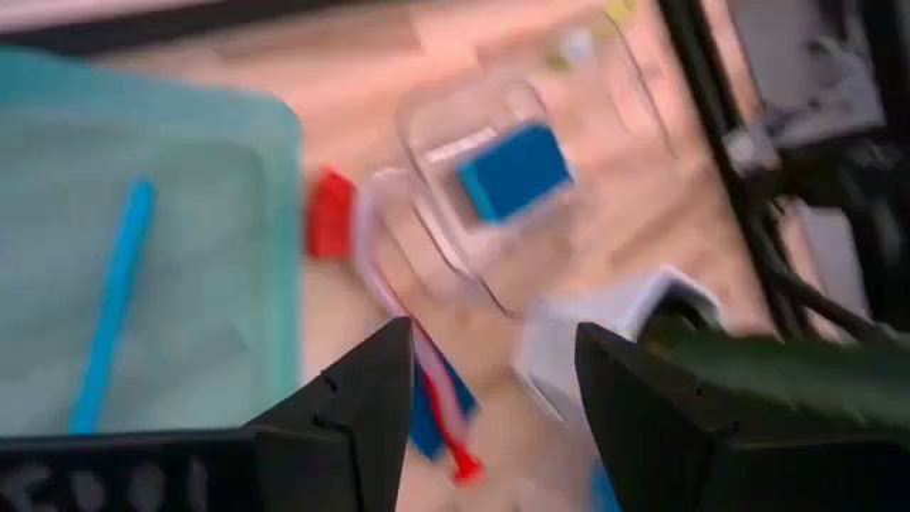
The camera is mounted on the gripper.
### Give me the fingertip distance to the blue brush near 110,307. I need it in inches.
About 11.2 inches.

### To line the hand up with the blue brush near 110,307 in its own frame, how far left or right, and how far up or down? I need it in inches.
8.9 inches to the left, 2.7 inches down.

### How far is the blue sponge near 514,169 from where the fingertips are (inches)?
About 15.0 inches.

